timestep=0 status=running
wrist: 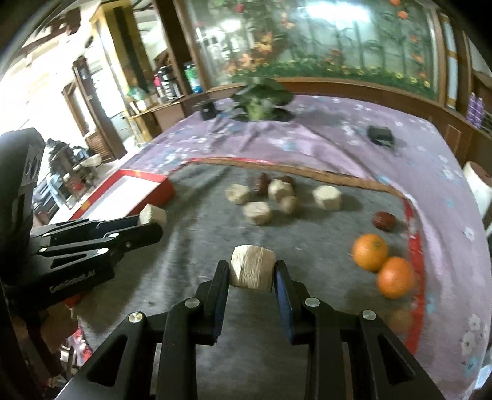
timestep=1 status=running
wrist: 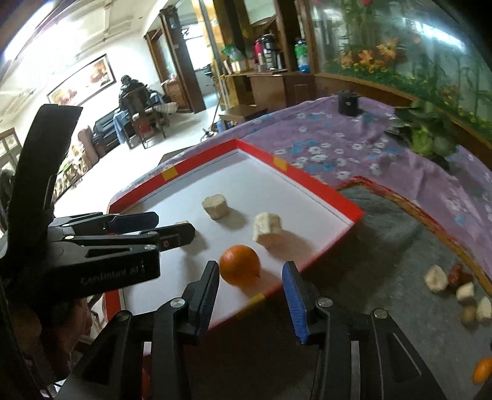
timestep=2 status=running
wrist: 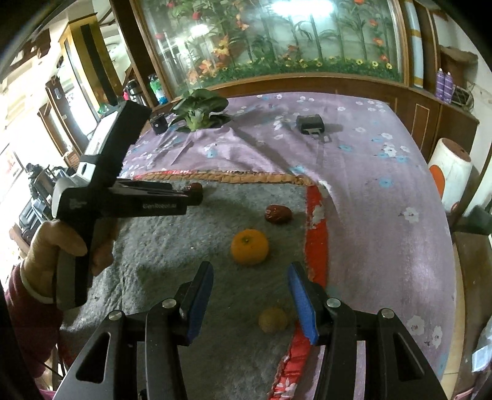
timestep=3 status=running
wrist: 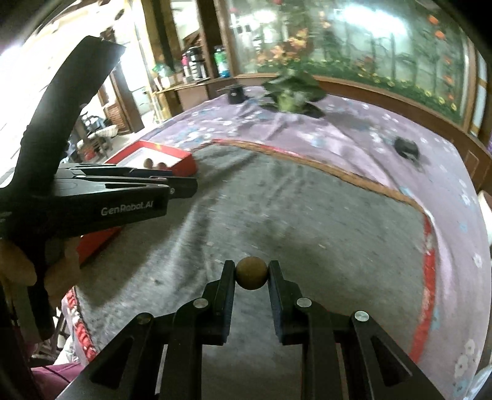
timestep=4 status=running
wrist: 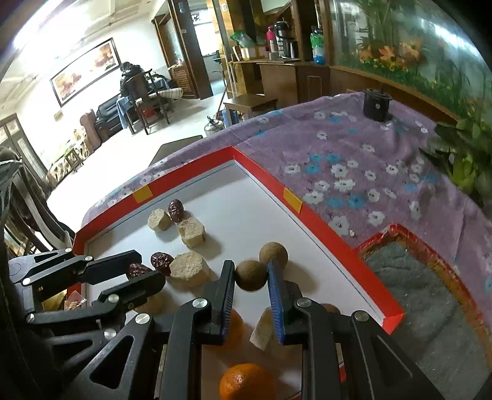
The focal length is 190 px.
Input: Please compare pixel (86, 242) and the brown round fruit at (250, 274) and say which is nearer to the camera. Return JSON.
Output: {"result": "brown round fruit at (250, 274)"}
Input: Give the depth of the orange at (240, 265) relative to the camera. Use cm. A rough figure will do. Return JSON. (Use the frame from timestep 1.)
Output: {"result_cm": 14}
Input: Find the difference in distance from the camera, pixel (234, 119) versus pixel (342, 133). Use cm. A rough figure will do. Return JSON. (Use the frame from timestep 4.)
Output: {"result_cm": 122}
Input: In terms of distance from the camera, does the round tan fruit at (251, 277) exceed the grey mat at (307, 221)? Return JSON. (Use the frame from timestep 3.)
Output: {"result": false}
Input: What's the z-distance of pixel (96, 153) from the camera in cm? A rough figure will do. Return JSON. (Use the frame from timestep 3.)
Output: {"result_cm": 256}
